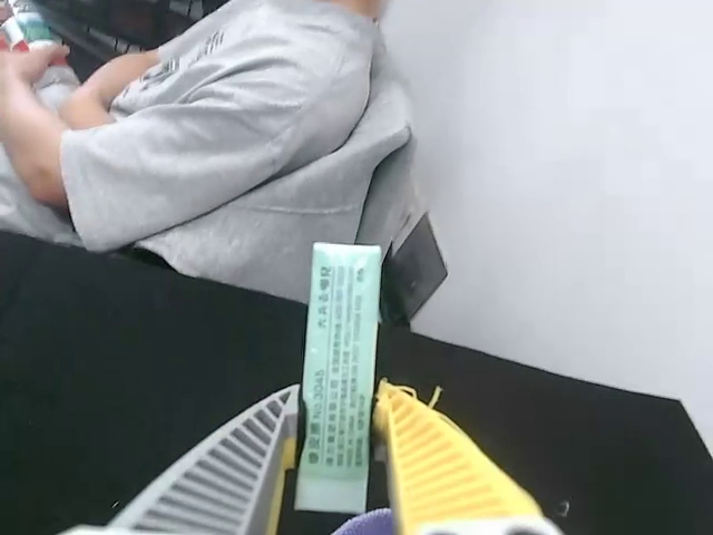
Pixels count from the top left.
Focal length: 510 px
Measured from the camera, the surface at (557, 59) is 91.9 cm away.
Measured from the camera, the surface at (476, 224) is 106.4 cm away.
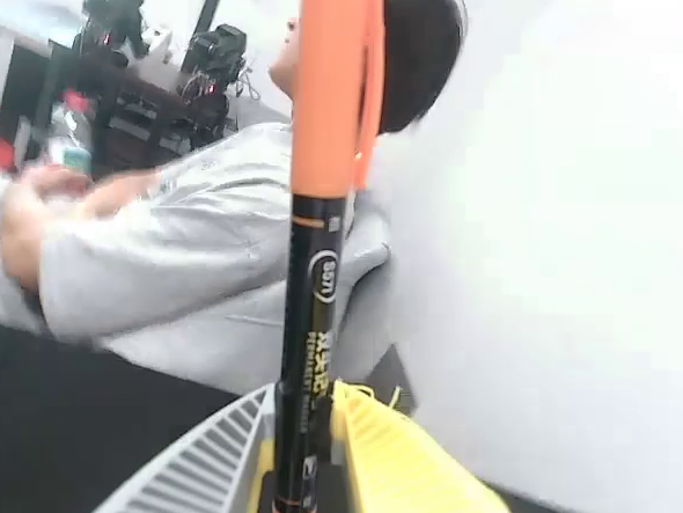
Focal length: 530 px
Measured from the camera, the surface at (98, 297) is 50.5 cm away.
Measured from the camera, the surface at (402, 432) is 10.6 cm away.
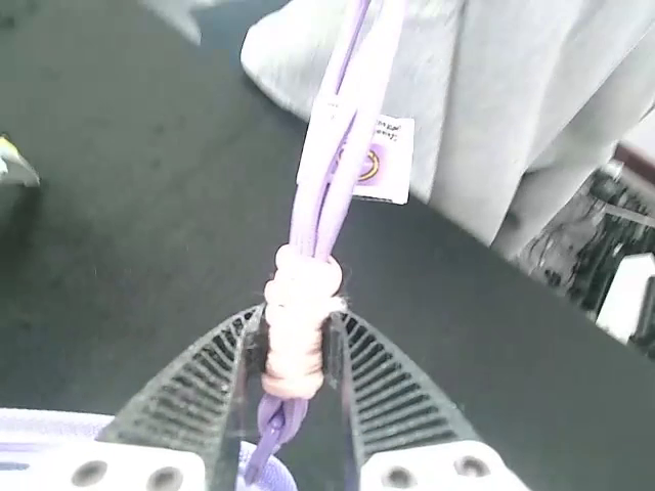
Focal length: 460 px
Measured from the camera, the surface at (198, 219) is 36.2 cm away.
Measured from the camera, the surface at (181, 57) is 43.5 cm away.
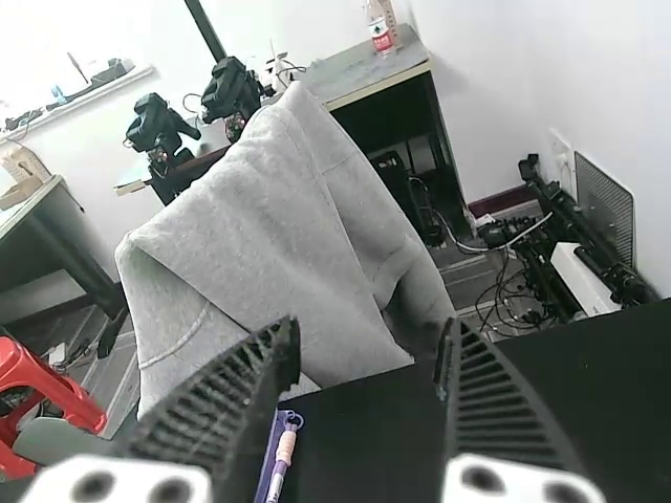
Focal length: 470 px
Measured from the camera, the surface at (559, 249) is 109.2 cm away.
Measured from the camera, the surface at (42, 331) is 277.0 cm away.
